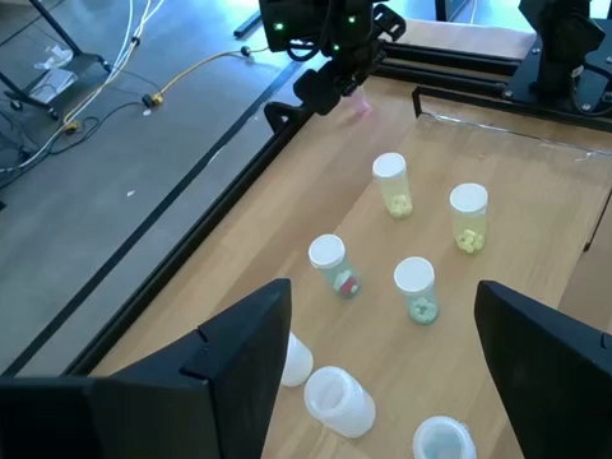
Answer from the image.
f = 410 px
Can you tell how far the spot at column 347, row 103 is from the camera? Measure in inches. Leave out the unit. 28.5
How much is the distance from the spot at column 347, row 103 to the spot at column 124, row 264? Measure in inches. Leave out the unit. 61.5
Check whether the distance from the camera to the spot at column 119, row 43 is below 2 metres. No.
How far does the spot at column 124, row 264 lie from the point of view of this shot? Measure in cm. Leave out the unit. 195.0
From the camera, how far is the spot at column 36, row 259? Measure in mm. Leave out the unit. 2183
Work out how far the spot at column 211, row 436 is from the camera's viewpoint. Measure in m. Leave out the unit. 0.062
